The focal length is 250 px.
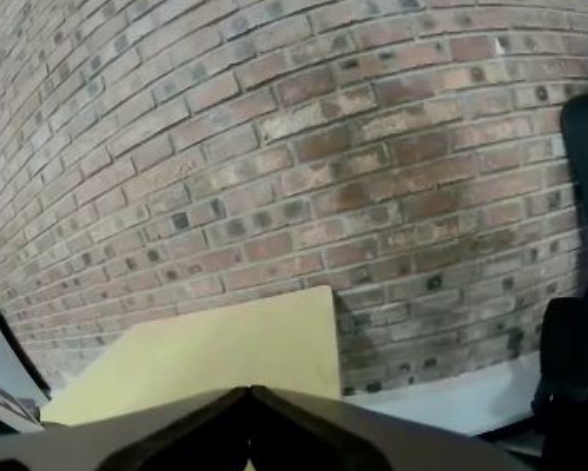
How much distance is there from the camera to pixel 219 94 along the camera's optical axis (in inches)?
19.06

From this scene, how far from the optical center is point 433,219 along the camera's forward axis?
52.4cm

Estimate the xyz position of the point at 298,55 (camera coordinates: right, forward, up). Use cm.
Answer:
(1.9, 45.7, 35.8)

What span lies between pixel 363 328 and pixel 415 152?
1.366 feet

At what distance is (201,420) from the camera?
6.6 centimetres

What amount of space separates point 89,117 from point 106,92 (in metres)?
0.084

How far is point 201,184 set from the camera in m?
0.538

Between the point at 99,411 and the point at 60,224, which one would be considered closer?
the point at 99,411

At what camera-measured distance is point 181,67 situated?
18.47 inches

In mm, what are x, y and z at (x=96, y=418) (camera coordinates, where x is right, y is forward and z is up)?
(-325, 275, -308)

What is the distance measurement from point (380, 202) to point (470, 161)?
216 millimetres

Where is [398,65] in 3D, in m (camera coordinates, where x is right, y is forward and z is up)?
(0.214, 0.451, 0.334)

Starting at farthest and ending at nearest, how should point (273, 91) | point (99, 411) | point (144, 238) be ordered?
1. point (144, 238)
2. point (273, 91)
3. point (99, 411)

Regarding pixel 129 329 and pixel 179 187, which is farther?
pixel 129 329

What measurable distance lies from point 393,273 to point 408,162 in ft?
0.780

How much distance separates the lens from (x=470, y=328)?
0.584 meters

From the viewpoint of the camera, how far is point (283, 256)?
57.0 cm

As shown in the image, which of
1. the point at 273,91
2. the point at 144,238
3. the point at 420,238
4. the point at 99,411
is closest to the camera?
the point at 99,411

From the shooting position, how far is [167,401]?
0.305m

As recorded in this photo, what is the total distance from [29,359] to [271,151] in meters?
1.712

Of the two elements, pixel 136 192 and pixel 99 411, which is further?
pixel 136 192

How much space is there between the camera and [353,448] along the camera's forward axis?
0.182 feet

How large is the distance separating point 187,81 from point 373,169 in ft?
1.421
